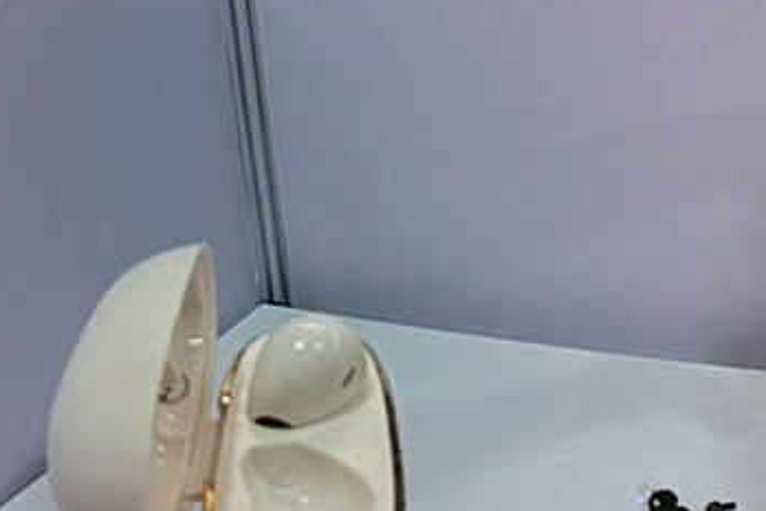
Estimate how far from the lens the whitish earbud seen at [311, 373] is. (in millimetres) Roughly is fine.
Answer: 93mm.
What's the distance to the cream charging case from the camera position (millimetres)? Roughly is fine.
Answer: 82mm.
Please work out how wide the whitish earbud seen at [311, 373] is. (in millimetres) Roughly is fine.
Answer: 15mm.
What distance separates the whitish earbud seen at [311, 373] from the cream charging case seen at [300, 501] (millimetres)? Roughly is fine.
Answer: 17mm.
